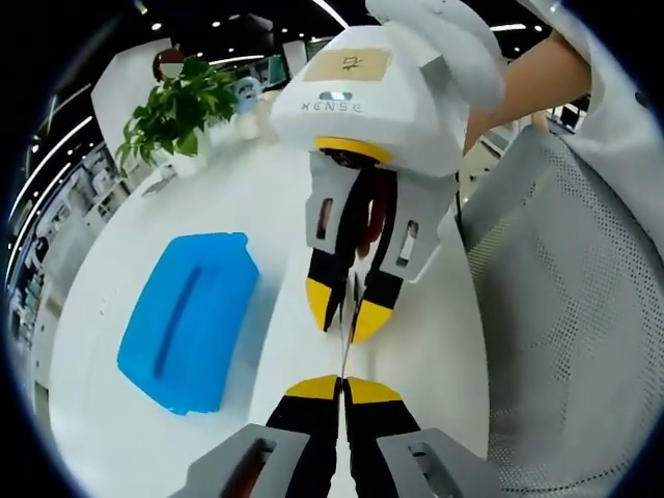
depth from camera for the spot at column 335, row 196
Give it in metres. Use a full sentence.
The z-distance from the camera to the spot at column 335, row 196 is 0.124 m.
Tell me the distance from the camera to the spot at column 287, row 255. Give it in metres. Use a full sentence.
The distance from the camera to the spot at column 287, row 255 comes out to 0.236 m.
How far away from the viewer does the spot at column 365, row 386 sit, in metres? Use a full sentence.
The distance from the camera to the spot at column 365, row 386 is 0.095 m.
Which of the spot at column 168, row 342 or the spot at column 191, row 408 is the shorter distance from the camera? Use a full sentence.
Weighing the spot at column 168, row 342 against the spot at column 191, row 408 for camera distance, the nearer is the spot at column 191, row 408.
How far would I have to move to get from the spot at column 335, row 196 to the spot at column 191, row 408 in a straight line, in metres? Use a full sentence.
Going straight from the spot at column 335, row 196 to the spot at column 191, row 408 covers 0.180 m.
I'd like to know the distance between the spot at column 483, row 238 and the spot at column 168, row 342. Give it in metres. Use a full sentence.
In the real scene, the spot at column 483, row 238 and the spot at column 168, row 342 are separated by 0.376 m, point to point.
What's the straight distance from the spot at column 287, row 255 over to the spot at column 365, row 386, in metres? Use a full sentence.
The distance of the spot at column 287, row 255 from the spot at column 365, row 386 is about 0.174 m.
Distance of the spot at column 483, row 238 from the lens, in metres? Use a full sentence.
The camera depth at the spot at column 483, row 238 is 0.214 m.
